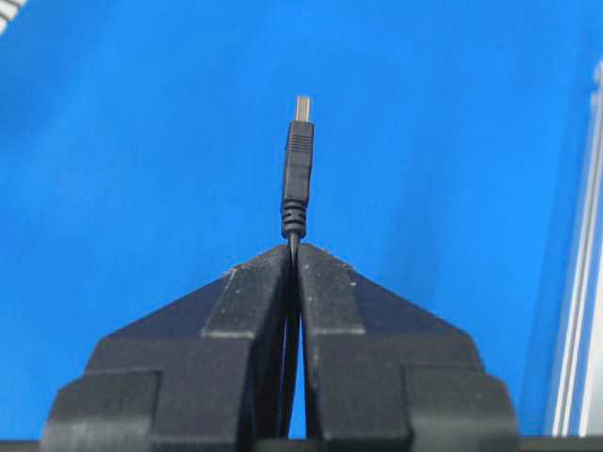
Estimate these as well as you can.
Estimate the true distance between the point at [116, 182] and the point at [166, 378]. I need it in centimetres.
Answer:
~20.2 centimetres
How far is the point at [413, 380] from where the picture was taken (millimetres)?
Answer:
~71 millimetres
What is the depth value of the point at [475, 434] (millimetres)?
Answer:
~64 millimetres
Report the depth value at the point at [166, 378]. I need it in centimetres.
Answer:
~7.1 centimetres
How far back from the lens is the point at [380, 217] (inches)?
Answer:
~10.2 inches
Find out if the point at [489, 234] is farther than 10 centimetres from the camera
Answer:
yes
